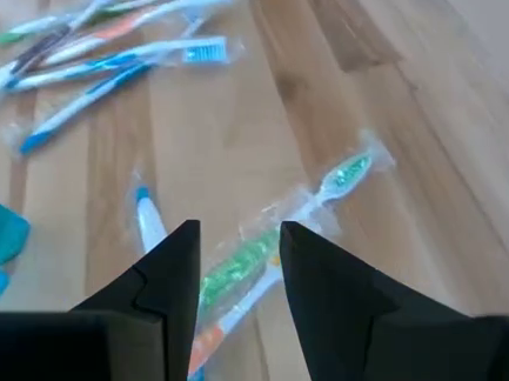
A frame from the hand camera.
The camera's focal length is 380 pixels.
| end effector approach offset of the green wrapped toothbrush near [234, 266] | 7.3 cm. |
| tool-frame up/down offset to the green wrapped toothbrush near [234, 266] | Down by 6.1 cm. |
